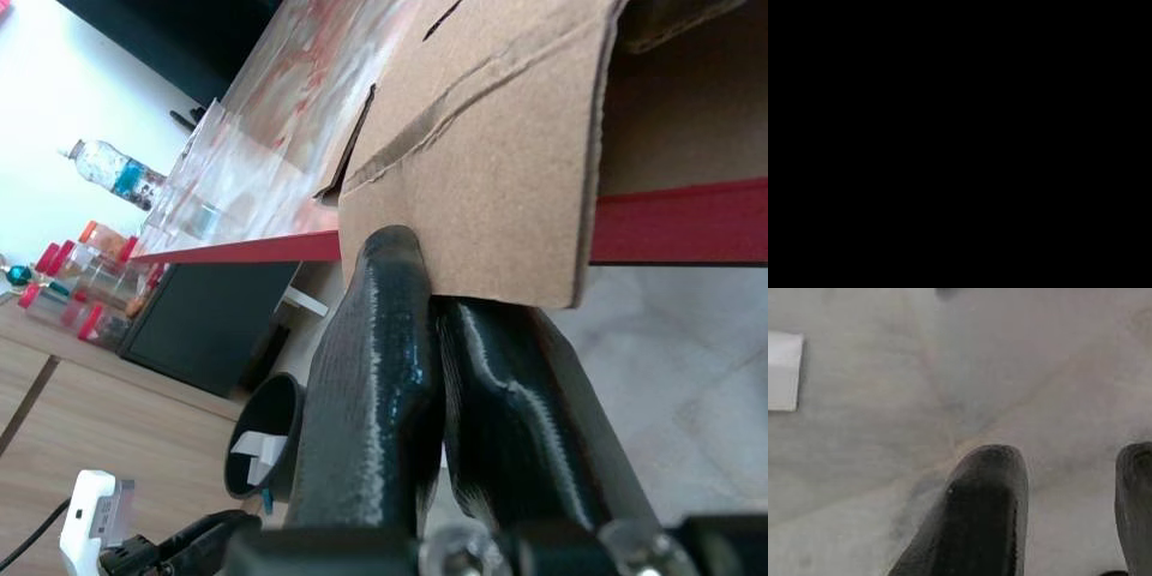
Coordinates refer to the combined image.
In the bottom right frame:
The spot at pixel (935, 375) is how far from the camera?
Approximately 0.744 m.
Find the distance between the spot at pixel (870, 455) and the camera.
Approximately 0.737 m.
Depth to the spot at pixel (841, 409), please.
Approximately 0.757 m.
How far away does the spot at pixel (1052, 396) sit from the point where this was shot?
Approximately 0.713 m.
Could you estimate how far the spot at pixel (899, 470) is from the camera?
Approximately 0.726 m.
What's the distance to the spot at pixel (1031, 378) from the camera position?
Approximately 0.722 m.
